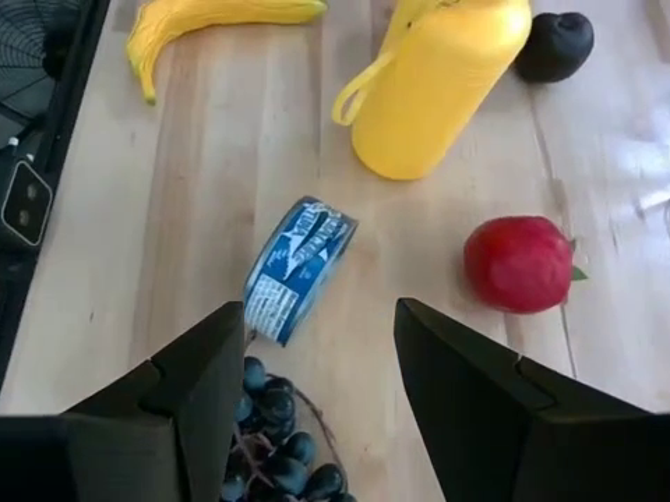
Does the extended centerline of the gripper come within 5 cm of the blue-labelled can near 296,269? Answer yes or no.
Yes.
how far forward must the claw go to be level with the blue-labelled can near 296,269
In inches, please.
About 4.5 in.
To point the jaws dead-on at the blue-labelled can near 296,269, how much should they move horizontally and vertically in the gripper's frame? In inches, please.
Left: 0.2 in, down: 1.3 in.
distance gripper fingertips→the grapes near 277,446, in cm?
About 16.4 cm.
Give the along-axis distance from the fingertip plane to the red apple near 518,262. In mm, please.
About 154 mm.
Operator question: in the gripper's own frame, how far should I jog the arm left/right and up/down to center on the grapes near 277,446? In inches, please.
Left: 0.6 in, down: 5.2 in.
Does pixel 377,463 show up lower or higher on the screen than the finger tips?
Lower.
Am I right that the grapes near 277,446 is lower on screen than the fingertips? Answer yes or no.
Yes.
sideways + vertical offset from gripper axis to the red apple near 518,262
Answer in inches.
Right: 5.0 in, down: 1.8 in.
